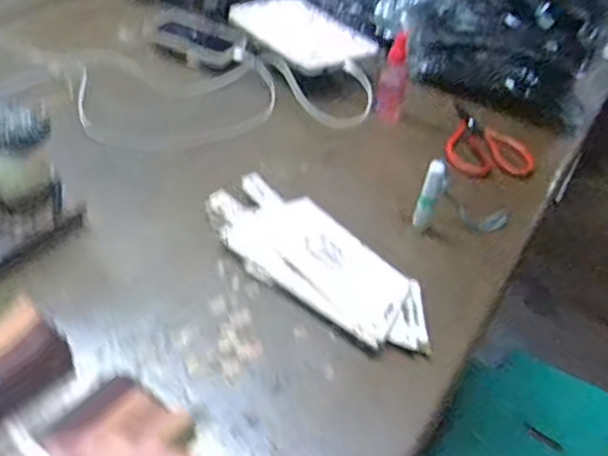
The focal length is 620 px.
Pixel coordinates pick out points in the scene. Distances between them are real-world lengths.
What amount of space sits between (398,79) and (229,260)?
0.386m

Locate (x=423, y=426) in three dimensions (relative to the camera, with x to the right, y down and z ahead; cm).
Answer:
(9.9, 16.5, 53.1)

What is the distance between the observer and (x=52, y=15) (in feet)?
3.960

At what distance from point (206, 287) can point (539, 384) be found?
54.6 cm

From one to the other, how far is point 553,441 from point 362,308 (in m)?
0.479

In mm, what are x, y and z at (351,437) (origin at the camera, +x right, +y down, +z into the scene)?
(37, 165, 501)

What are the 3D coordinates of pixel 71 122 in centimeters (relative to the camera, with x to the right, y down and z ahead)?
(-31.7, -14.4, 82.9)

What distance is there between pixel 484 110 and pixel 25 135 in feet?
2.123

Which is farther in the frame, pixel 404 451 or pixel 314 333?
pixel 314 333

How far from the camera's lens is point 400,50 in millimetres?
823

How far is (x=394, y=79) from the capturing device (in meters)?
0.855

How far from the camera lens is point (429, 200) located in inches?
26.66

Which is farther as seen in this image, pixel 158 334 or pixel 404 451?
pixel 158 334

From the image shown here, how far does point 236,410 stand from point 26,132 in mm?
314

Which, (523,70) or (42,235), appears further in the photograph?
(523,70)

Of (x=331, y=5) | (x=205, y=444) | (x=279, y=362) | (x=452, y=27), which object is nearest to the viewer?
(x=205, y=444)

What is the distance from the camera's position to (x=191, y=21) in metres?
0.968

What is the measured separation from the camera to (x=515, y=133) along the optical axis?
937 mm

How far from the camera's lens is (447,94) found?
964mm

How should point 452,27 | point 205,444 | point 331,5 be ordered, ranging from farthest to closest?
point 331,5, point 452,27, point 205,444

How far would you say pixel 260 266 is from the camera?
0.610 meters

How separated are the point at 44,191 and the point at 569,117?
0.746 meters

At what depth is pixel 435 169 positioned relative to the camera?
653 mm
